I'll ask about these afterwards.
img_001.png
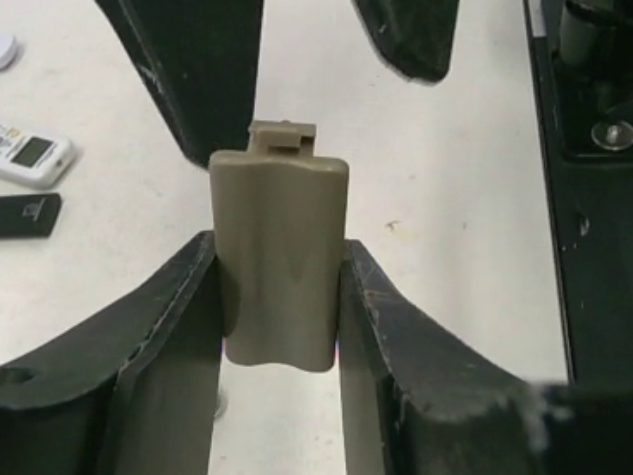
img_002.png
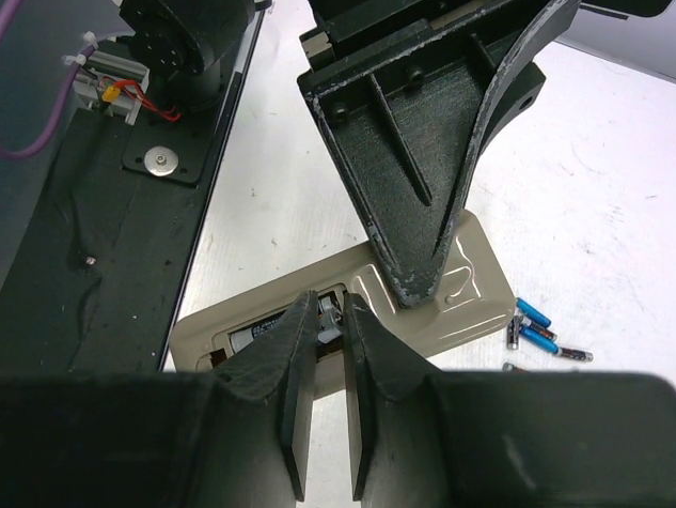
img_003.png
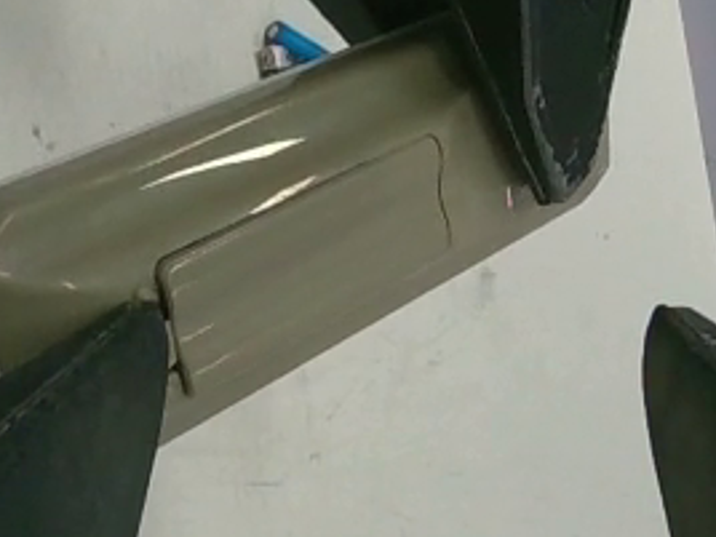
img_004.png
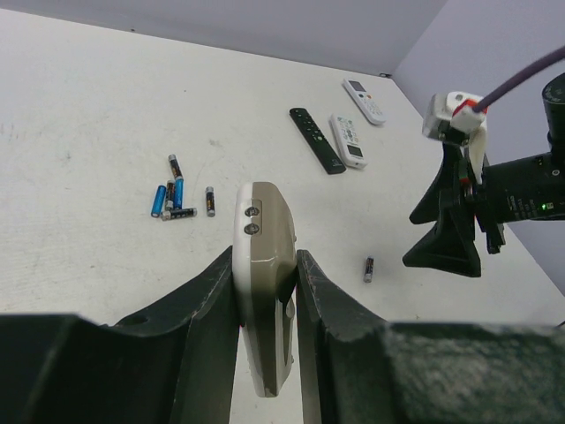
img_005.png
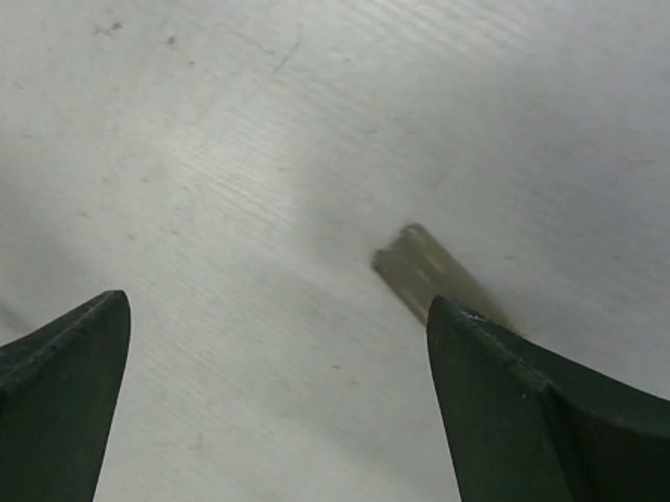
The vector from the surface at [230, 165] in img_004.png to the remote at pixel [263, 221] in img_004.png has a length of 39.7 cm.
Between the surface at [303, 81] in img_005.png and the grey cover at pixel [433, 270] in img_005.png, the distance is 8.1 cm.
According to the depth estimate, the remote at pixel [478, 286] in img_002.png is 14.6 cm from the camera.
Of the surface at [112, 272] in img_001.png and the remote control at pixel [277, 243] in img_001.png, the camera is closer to the remote control at pixel [277, 243] in img_001.png.
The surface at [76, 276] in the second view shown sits 34.5 cm from the camera.
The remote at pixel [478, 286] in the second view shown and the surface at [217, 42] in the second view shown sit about 26.5 cm from each other.
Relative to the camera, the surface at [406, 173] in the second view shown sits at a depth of 14.6 cm.
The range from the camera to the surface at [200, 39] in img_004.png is 68.8 cm.
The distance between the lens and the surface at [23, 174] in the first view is 53.5 cm.
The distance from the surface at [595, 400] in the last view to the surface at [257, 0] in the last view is 17.1 cm.
